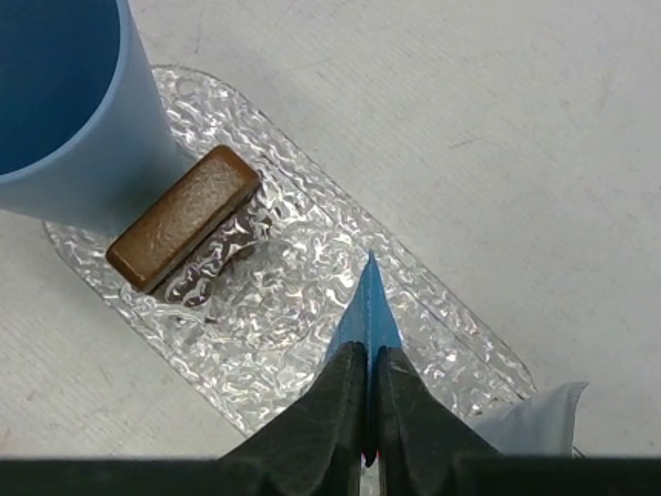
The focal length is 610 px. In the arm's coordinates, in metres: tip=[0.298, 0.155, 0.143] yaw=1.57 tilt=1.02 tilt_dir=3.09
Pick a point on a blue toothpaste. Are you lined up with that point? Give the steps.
Blue toothpaste: pixel (372, 310)
Where the gripper would land if lowered vertically: (346, 368)
Gap right in the picture ≈ 0.000 m
Gap up in the picture ≈ 0.012 m
Picture right, in the arm's axes = (cos(yaw), sin(yaw)) = (cos(1.57), sin(1.57)) = (0.001, 1.000)
Picture up, in the arm's axes = (-sin(yaw), cos(yaw)) = (-1.000, 0.001)
Move = gap right · picture right + gap up · picture up = 0.000 · (0.001, 1.000) + 0.012 · (-1.000, 0.001) = (-0.012, 0.000) m
New position = tip + move = (0.298, 0.155) + (-0.012, 0.000) = (0.286, 0.155) m
Distance to move = √((-0.012)² + 0.000²) = 0.012 m
Lined up (within 0.02 m)? 0.012 < 0.02, so yes
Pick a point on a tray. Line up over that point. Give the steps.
Tray: pixel (279, 318)
Where the gripper would land if lowered vertically: (346, 368)
Gap right in the picture ≈ -0.033 m
Gap up in the picture ≈ 0.023 m
Picture right, in the arm's axes = (cos(yaw), sin(yaw)) = (cos(1.57), sin(1.57)) = (0.001, 1.000)
Picture up, in the arm's axes = (-sin(yaw), cos(yaw)) = (-1.000, 0.001)
Move = gap right · picture right + gap up · picture up = -0.033 · (0.001, 1.000) + 0.023 · (-1.000, 0.001) = (-0.023, -0.033) m
New position = tip + move = (0.298, 0.155) + (-0.023, -0.033) = (0.275, 0.122) m
Distance to move = √((-0.023)² + (-0.033)²) = 0.040 m
Lined up before the move (within 0.02 m)? 0.040 ≥ 0.02, so no
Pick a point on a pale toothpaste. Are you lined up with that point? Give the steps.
Pale toothpaste: pixel (538, 416)
Where the gripper would land if lowered vertically: (346, 368)
Gap right in the picture ≈ 0.038 m
Gap up in the picture ≈ -0.013 m
Picture right, in the arm's axes = (cos(yaw), sin(yaw)) = (cos(1.57), sin(1.57)) = (0.001, 1.000)
Picture up, in the arm's axes = (-sin(yaw), cos(yaw)) = (-1.000, 0.001)
Move = gap right · picture right + gap up · picture up = 0.038 · (0.001, 1.000) + (-0.013) · (-1.000, 0.001) = (0.013, 0.038) m
New position = tip + move = (0.298, 0.155) + (0.013, 0.038) = (0.311, 0.193) m
Distance to move = √(0.013² + 0.038²) = 0.040 m
Lined up (within 0.02 m)? 0.040 ≥ 0.02, so no
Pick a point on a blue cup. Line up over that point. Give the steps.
Blue cup: pixel (0, 57)
Where the gripper would land if lowered vertically: (346, 368)
Gap right in the picture ≈ -0.133 m
Gap up in the picture ≈ 0.112 m
Picture right, in the arm's axes = (cos(yaw), sin(yaw)) = (cos(1.57), sin(1.57)) = (0.001, 1.000)
Picture up, in the arm's axes = (-sin(yaw), cos(yaw)) = (-1.000, 0.001)
Move = gap right · picture right + gap up · picture up = -0.133 · (0.001, 1.000) + 0.112 · (-1.000, 0.001) = (-0.112, -0.133) m
New position = tip + move = (0.298, 0.155) + (-0.112, -0.133) = (0.186, 0.022) m
Distance to move = √((-0.112)² + (-0.133)²) = 0.174 m
Lined up before the move (within 0.02 m)? 0.174 ≥ 0.02, so no
